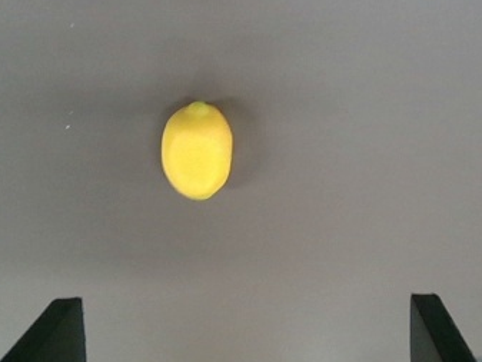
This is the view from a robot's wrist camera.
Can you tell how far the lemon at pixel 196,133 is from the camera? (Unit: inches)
18.6 in
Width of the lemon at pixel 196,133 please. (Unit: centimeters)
5.9 cm
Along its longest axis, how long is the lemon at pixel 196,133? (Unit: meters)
0.087 m
